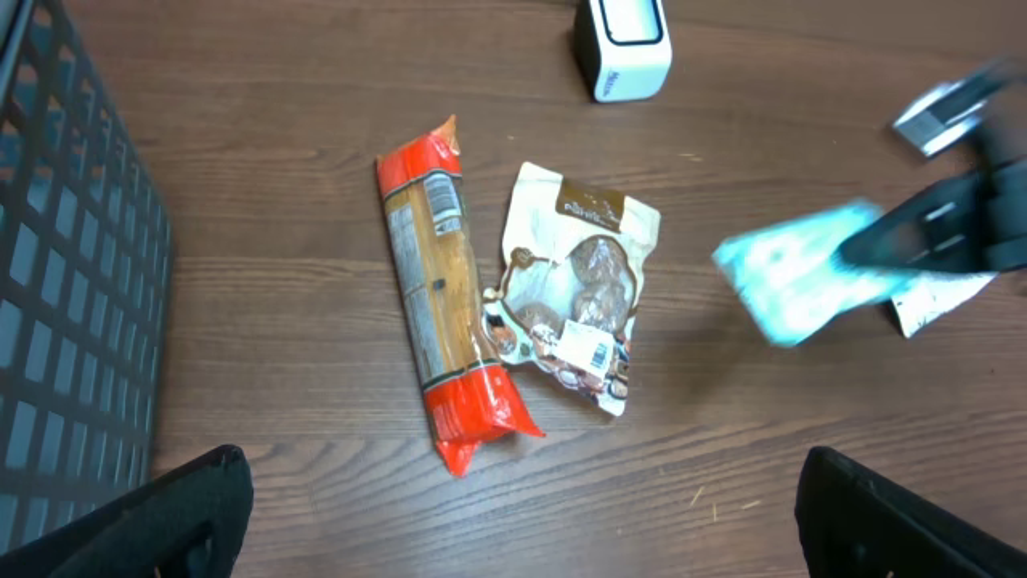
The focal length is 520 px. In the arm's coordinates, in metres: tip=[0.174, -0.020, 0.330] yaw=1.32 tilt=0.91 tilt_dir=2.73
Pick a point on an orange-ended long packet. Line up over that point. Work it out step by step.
Orange-ended long packet: at (472, 398)
Spot straight below the gripper: (424, 519)
Offset right in the image ~ 0.027 m
Offset up in the image ~ 0.082 m
Image right, in the arm's axes = (cos(yaw), sin(yaw)) = (cos(1.32), sin(1.32)) = (0.248, 0.969)
Image up, in the arm's axes = (-sin(yaw), cos(yaw)) = (-0.969, 0.248)
Move = offset right * image right + offset up * image up = 0.027 * (0.248, 0.969) + 0.082 * (-0.969, 0.248) = (-0.073, 0.046) m
New position = tip + move = (0.174, -0.020) + (-0.073, 0.046) = (0.101, 0.026) m
Length of the move = sqrt((-0.073)**2 + 0.046**2) = 0.086 m
Already lined up (within 0.02 m)? 0.086 >= 0.02, so no
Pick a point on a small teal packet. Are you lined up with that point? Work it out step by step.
Small teal packet: at (796, 286)
Spot straight below the gripper: (424, 519)
Offset right in the image ~ 0.227 m
Offset up in the image ~ 0.141 m
Image right, in the arm's axes = (cos(yaw), sin(yaw)) = (cos(1.32), sin(1.32)) = (0.248, 0.969)
Image up, in the arm's axes = (-sin(yaw), cos(yaw)) = (-0.969, 0.248)
Move = offset right * image right + offset up * image up = 0.227 * (0.248, 0.969) + 0.141 * (-0.969, 0.248) = (-0.080, 0.255) m
New position = tip + move = (0.174, -0.020) + (-0.080, 0.255) = (0.094, 0.235) m
Length of the move = sqrt((-0.080)**2 + 0.255**2) = 0.267 m
Lined up (within 0.02 m)? 0.267 >= 0.02, so no
